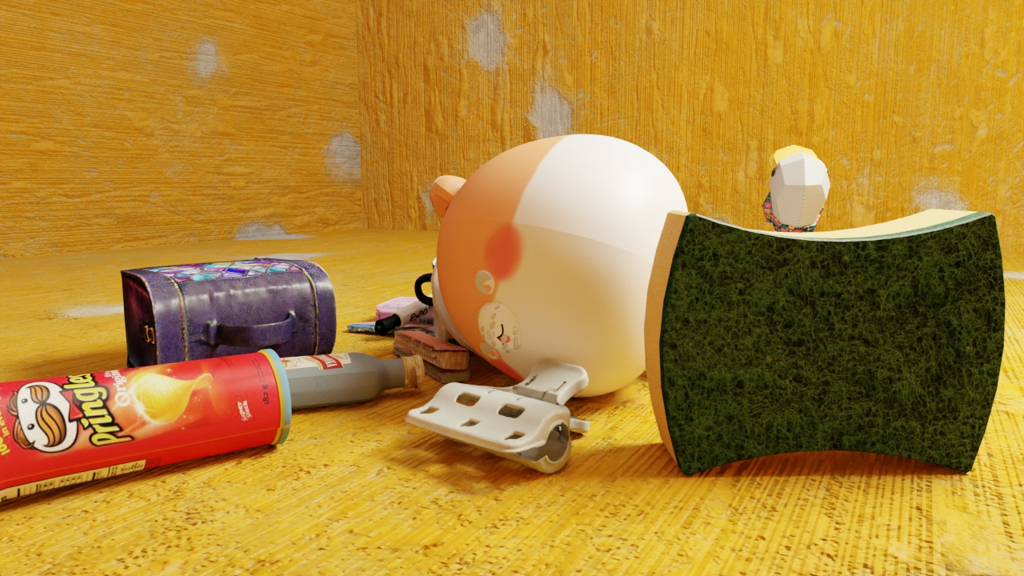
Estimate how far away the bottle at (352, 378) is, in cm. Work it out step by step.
Endpoints: (288, 384), (423, 367)
Real size ≈ 13.8 cm
Apparent size = √((423 − 288)² + (384 − 367)²) = 136 px
Focal length ≈ 730 px
Depth = focal length × real size / apparent size = 730 × 13.8 / 136 = 74.1 cm
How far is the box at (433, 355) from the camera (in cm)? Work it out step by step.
Endpoints: (393, 342), (470, 373)
Real size ≈ 10.0 cm
Apparent size = √((470 − 393)² + (373 − 342)²) = 83 px
Depth = focal length × real size / apparent size = 730 × 10.0 / 83 = 88.0 cm
